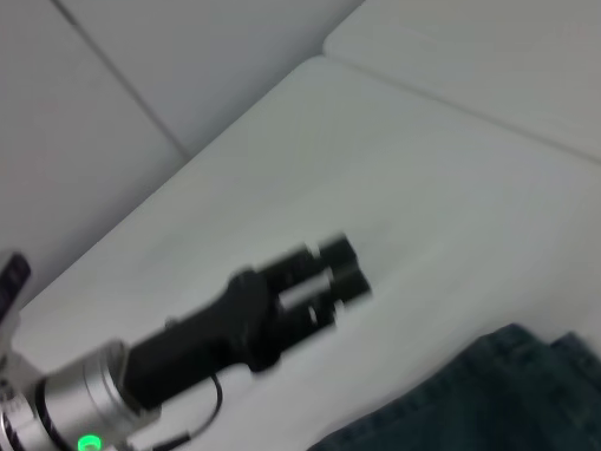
Operator: Along the viewing direction, how far away is pixel (130, 296)?
(1) 1.38m
(2) 0.70m
Robot: 2
Operator: Pixel (66, 146) is how far from the camera?
(1) 1.37m
(2) 0.74m
(3) 2.54m
(4) 0.40m
Robot: 2
Operator: Depth reading at pixel (390, 300)?
(1) 0.30m
(2) 0.17m
(3) 0.54m
Robot: 3
Operator: Could you estimate how far pixel (410, 292) is from the camera?
(1) 0.24m
(2) 0.16m
(3) 0.36m
(4) 0.53m
Robot: 4
Operator: Of pixel (471, 360) and pixel (574, 149), which has the smaller depth?
(1) pixel (471, 360)
(2) pixel (574, 149)
Robot: 1
Operator: How far is pixel (47, 397) from where the picture was taken?
(1) 0.41m
(2) 0.20m
Robot: 1
Operator: In three-dimensional space, how far apart are pixel (410, 292) and pixel (66, 146)?
(1) 0.64m
(2) 0.41m
(3) 0.26m
Robot: 2
